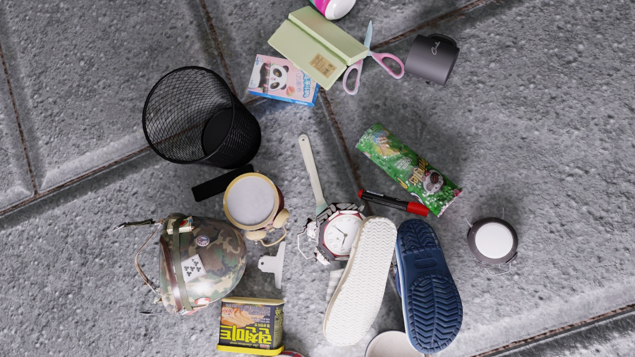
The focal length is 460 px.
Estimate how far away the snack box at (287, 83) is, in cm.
100.9
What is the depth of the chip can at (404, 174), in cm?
91.1
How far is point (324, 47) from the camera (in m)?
0.952
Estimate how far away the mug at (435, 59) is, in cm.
93.1
